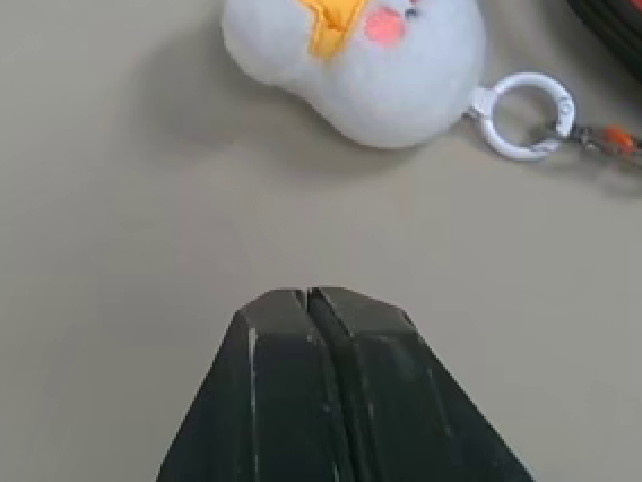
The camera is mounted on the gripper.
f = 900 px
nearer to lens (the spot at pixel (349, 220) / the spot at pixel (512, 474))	the spot at pixel (512, 474)
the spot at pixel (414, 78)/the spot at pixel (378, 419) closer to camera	the spot at pixel (378, 419)
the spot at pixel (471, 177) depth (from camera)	22 centimeters
